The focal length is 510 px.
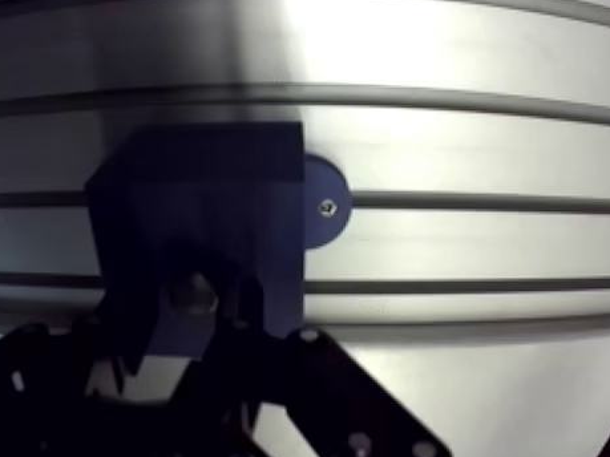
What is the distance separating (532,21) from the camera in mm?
200

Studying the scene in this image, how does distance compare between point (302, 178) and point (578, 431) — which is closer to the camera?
point (302, 178)

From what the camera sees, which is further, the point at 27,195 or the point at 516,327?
the point at 516,327

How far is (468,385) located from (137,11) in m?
0.27

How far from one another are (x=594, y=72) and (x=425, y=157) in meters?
0.10

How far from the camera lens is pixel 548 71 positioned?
0.21 meters

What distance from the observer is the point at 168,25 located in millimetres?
199

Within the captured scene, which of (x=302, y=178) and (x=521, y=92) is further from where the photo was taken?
(x=521, y=92)

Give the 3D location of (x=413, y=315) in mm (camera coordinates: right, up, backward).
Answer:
(60, -48, -273)

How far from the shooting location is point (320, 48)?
206mm

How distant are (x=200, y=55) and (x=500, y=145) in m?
0.14

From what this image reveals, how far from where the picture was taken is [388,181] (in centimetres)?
23.5

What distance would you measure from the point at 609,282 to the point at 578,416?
0.11 m

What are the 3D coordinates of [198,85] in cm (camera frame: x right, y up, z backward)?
(-4.7, 6.3, -21.6)

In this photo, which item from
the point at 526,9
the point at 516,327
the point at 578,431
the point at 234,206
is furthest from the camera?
the point at 578,431

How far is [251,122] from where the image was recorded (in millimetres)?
218

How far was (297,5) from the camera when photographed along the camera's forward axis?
0.647 ft

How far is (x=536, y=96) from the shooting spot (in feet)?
0.71

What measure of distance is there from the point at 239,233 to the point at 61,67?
12.3 centimetres

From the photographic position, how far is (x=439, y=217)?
0.803ft

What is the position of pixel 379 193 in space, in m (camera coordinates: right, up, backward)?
(0.036, 0.017, -0.245)

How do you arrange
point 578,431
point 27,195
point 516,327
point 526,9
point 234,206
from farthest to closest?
point 578,431, point 516,327, point 27,195, point 526,9, point 234,206

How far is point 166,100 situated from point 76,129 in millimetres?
46
